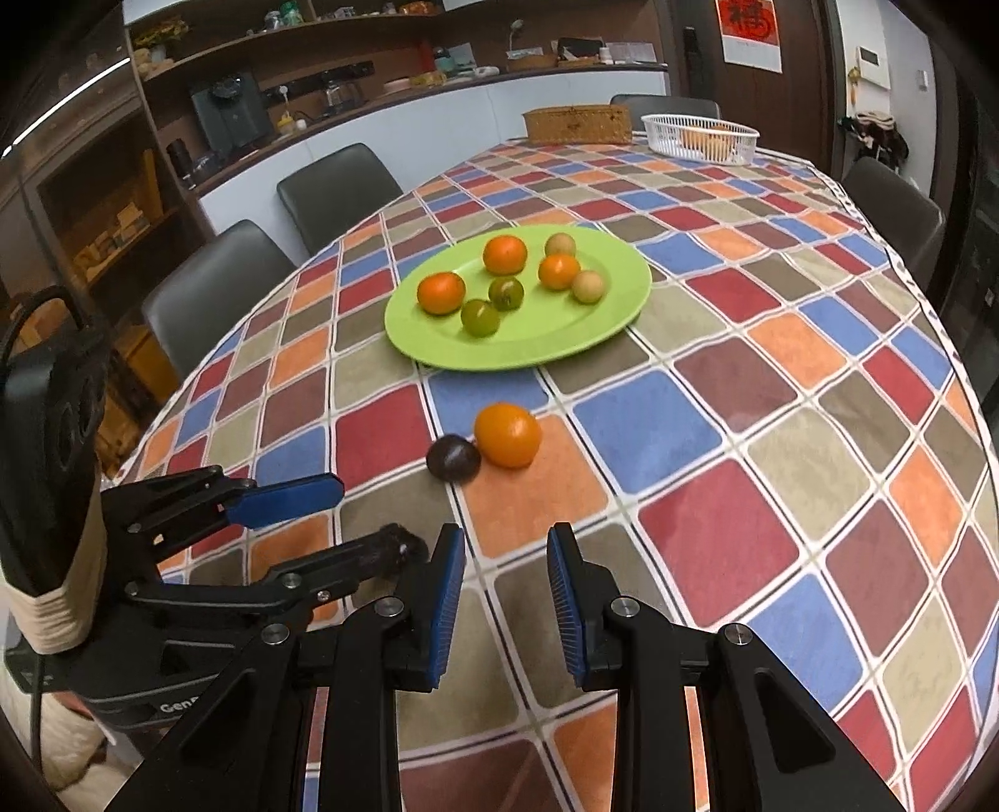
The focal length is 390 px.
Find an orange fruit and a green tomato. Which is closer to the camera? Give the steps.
Orange fruit: pixel (507, 432), depth ~ 19.4 cm
Green tomato: pixel (480, 316), depth ~ 26.5 cm
Compare the depths: 19.4 < 26.5
Answer: orange fruit
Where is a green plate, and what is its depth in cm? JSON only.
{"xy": [549, 328], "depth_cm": 27.3}
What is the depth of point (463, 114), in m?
1.344
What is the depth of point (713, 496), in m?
0.175
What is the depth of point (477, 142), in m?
1.497
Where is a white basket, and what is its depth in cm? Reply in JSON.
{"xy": [674, 136], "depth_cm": 54.9}
